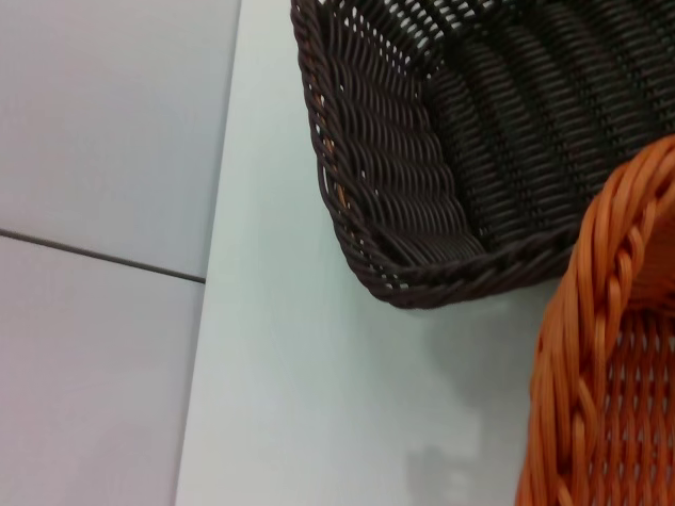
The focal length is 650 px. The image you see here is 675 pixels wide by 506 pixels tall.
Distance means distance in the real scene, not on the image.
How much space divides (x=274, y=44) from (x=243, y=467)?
0.30 meters

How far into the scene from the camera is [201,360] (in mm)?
472

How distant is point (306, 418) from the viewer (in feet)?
1.37

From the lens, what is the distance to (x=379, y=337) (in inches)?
15.66

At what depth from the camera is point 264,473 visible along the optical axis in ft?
1.40

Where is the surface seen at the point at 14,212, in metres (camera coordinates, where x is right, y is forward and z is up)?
(-0.176, 0.355, 0.022)

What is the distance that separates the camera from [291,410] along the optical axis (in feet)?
1.39

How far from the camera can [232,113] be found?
1.631ft

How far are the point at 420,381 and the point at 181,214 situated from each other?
0.21 m

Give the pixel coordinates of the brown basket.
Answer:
(446, 157)

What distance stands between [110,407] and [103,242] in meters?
0.11

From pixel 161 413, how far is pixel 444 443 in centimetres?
20.6

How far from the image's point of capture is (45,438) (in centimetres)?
38.2

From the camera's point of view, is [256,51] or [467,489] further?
[256,51]

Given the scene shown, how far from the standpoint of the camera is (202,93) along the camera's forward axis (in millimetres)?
482

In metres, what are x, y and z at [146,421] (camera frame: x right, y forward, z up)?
(-0.131, 0.448, -0.116)
